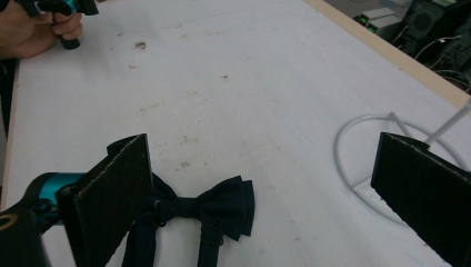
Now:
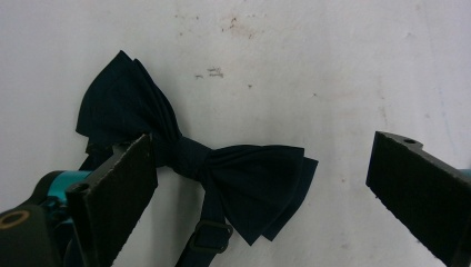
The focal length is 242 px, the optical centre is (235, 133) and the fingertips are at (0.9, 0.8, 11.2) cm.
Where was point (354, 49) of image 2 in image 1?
[250, 127]
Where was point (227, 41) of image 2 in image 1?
[185, 148]
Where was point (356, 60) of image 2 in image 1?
[253, 131]
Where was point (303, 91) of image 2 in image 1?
[234, 155]
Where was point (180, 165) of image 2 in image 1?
[182, 213]
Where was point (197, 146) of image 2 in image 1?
[188, 200]
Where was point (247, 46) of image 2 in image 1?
[196, 146]
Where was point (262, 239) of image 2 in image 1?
[244, 237]
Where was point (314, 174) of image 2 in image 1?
[253, 187]
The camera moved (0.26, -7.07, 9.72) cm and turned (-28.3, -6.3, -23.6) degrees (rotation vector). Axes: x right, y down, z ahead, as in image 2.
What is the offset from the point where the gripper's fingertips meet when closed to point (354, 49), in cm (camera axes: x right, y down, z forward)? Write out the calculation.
Same point in image 1: (250, 127)
Lens distortion: small
Corrected for the turn = (250, 127) rotated by (28.3, 6.3, 23.6) degrees = (309, 12)
Disparity in x = 309 - 354 = -45 px
Pixels from centre = 309 - 235 = 74 px
Depth = (focal length * move right - pixels from centre * move ahead) / disparity = (242 * 0.26 - 74 * 9.72) / (-45) = (62.92 - 719.28) / (-45) = -656.36 / (-45) = 14.6 cm
Right of the camera = (x - centre x) * depth / focal length = (354 - 235) * 14.6 / 242 = 7.2 cm
Down from the camera = (y - centre y) * depth / focal length = (49 - 133) * 14.6 / 242 = -5.1 cm
From the fingertips = (right, down, depth) - fingertips = (7.2, -5.1, 14.6) - (0.9, 0.8, 11.2) = (6.3, -5.9, 3.4) cm
Between the fingers? no
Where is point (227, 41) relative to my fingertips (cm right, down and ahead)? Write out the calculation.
Same point in image 1: (185, 148)
Lens distortion: small
Corrected for the turn = (185, 148) rotated by (28.3, 6.3, 23.6) degrees = (232, 7)
Disparity in y = 7 - 41 = -34 px
Pixels from centre = 7 - 133 = -126 px
Depth = (focal length * move down - pixels from centre * move ahead) / disparity = (242 * (-7.07) - (-126) * 9.72) / (-34) = (-1710.94 - (-1224.72)) / (-34) = -486.22 / (-34) = 14.3 cm
Right of the camera = (x - centre x) * depth / focal length = (227 - 235) * 14.3 / 242 = -0.5 cm
Down from the camera = (y - centre y) * depth / focal length = (41 - 133) * 14.3 / 242 = -5.4 cm
From the fingertips = (right, down, depth) - fingertips = (-0.5, -5.4, 14.3) - (0.9, 0.8, 11.2) = (-1.4, -6.2, 3.1) cm
Between the fingers? no
